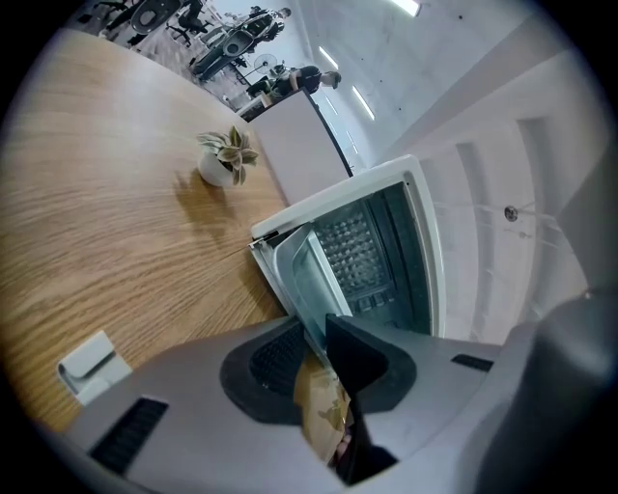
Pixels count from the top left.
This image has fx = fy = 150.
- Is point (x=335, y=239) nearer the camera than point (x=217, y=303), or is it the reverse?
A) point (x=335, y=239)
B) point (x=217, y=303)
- B
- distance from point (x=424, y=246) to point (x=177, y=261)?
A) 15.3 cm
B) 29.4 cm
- B
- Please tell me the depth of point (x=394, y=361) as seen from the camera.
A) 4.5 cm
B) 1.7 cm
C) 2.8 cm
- A
